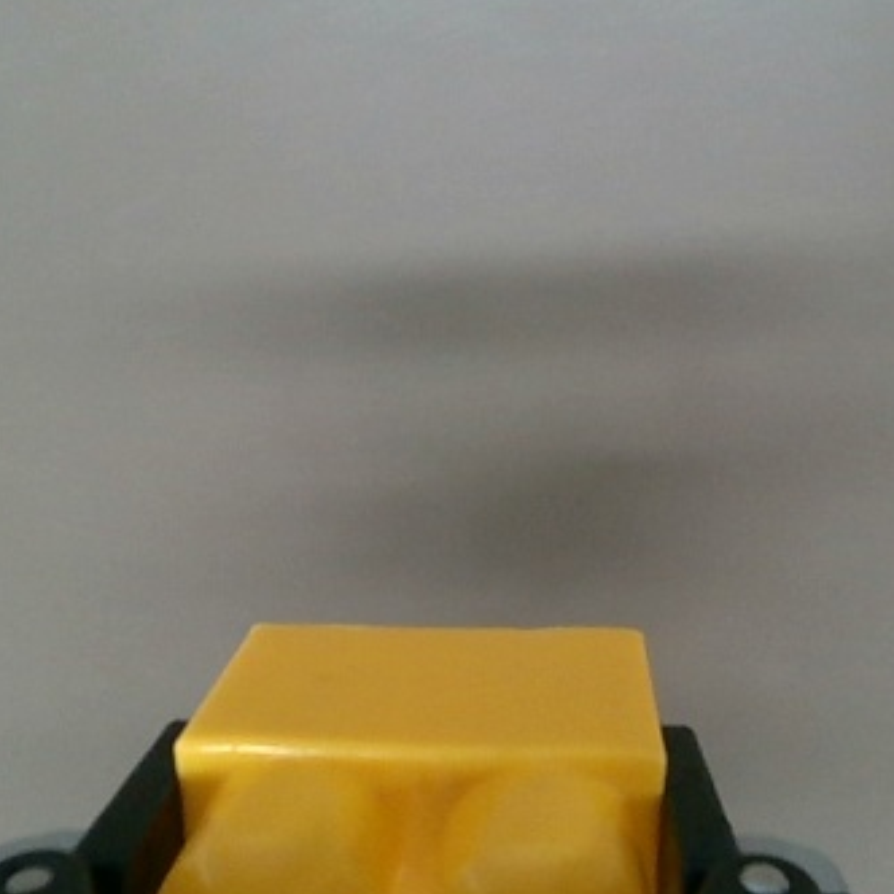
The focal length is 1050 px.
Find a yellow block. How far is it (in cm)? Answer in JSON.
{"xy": [437, 795], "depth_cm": 12.8}
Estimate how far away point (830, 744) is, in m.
0.410
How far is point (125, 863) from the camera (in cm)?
12.1
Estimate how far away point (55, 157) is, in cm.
36.4
